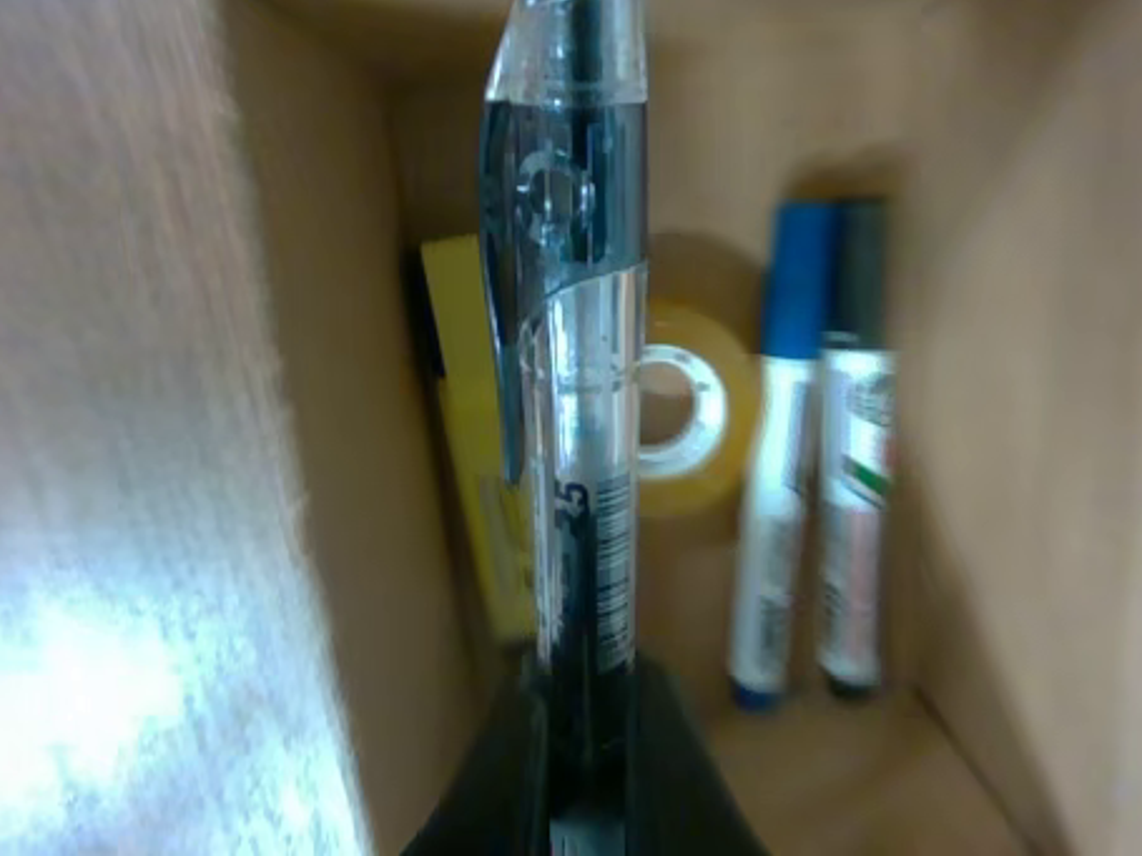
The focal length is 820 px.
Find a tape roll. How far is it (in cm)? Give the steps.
Pixel: (691, 468)
Edges: (697, 509), (701, 316)
Span in pixels = √((701 - 697)² + (509 - 316)²) = 193 px
Physical span ≈ 5.1 cm
Depth = focal length · physical span / span in pixels = 820 · 5.1 / 193 = 21.7 cm
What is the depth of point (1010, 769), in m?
0.185
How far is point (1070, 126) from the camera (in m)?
0.141
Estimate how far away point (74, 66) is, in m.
0.203
